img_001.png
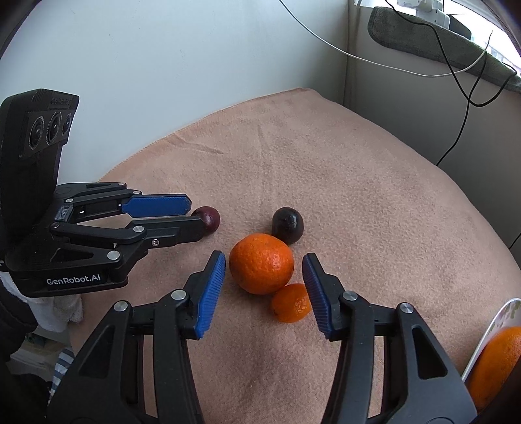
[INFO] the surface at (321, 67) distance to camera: 30.8 cm
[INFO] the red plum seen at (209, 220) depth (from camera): 14.8 cm
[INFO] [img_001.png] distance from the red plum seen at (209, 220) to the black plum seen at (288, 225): 5.9 cm
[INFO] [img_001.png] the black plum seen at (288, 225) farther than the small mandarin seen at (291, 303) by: 3.1 cm
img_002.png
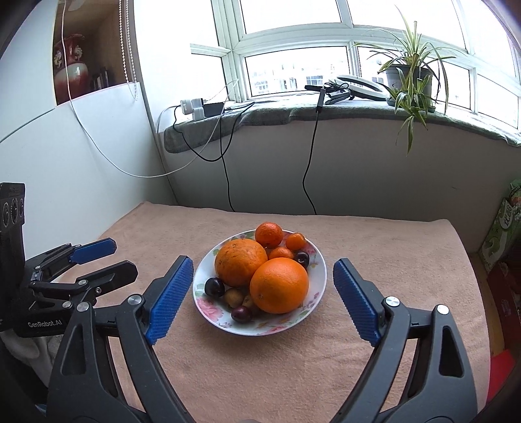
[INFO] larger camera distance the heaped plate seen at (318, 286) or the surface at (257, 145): The surface at (257, 145)
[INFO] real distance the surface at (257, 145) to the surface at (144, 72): 48.0 cm
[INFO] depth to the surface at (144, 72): 46.9 cm
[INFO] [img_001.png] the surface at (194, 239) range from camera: 13.6 cm
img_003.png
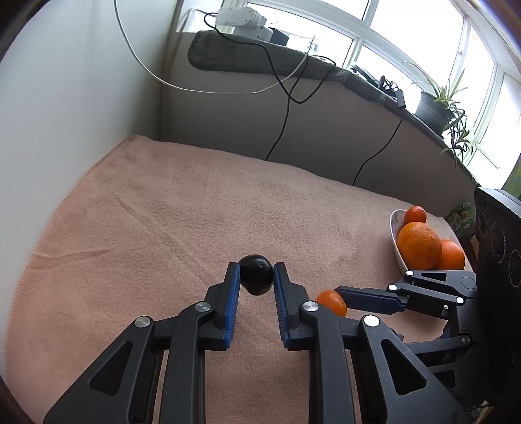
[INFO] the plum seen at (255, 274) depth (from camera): 12.1 cm
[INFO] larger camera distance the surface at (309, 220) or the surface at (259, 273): The surface at (309, 220)
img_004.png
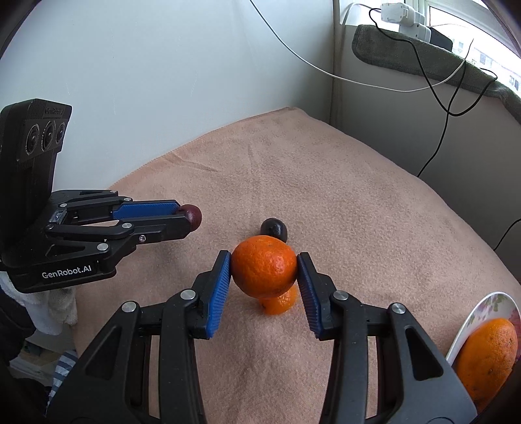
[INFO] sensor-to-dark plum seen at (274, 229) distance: 16.1 cm
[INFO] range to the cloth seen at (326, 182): 21.4 cm
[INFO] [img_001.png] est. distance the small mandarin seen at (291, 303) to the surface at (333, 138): 18.9 cm
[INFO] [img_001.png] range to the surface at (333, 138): 21.7 cm
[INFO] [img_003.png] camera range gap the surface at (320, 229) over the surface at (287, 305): 14.8 cm
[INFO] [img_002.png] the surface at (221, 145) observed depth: 51.3 cm
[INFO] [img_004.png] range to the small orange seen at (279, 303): 12.5 cm
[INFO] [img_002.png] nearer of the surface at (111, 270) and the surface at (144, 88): The surface at (111, 270)
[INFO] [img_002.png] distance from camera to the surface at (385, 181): 42.0 cm
